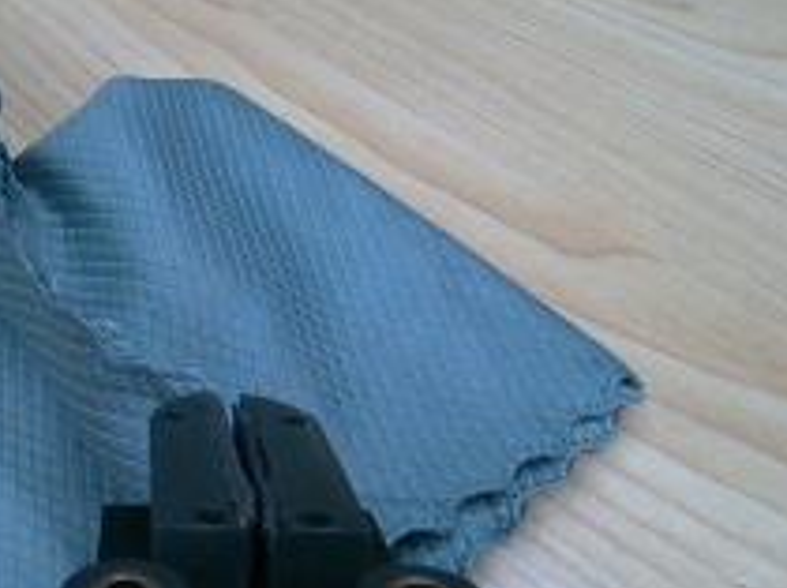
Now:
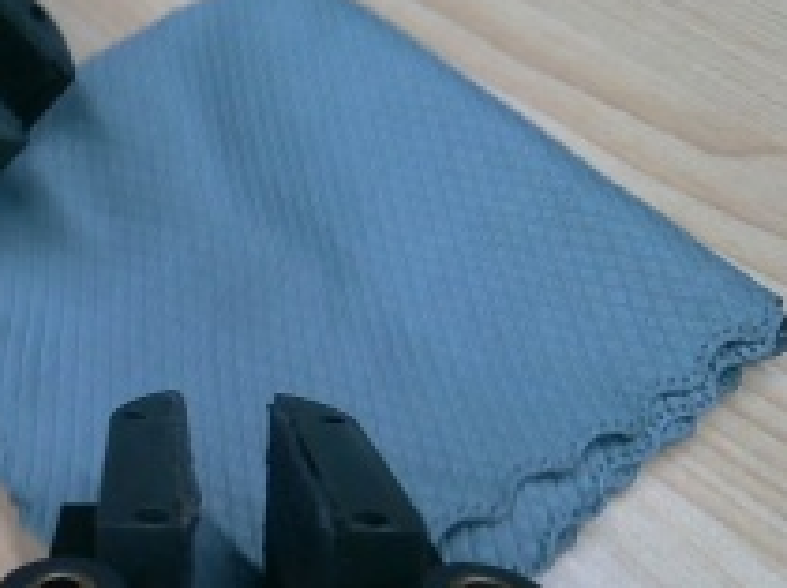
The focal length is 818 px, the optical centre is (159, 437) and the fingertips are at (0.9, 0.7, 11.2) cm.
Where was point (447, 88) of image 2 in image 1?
[344, 175]
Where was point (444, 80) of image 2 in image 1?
[339, 169]
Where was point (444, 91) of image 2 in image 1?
[342, 178]
